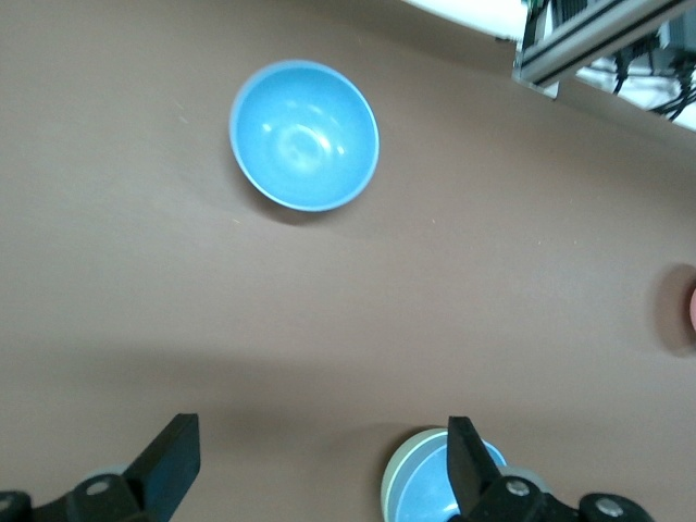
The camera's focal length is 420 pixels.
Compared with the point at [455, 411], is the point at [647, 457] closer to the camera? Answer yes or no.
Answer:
no
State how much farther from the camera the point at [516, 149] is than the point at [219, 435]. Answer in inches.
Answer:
Around 4.5 inches, I think.
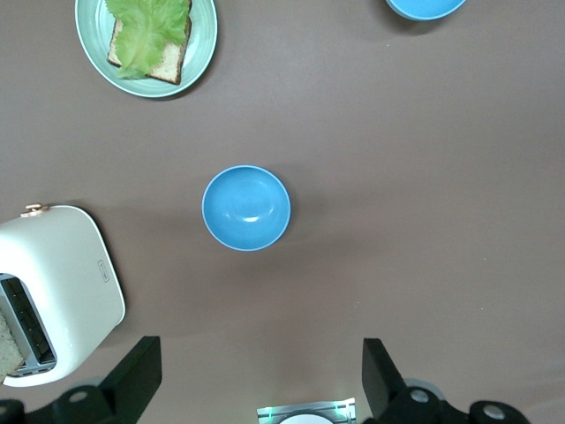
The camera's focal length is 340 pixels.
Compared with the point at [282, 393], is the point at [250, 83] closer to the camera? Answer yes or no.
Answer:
yes
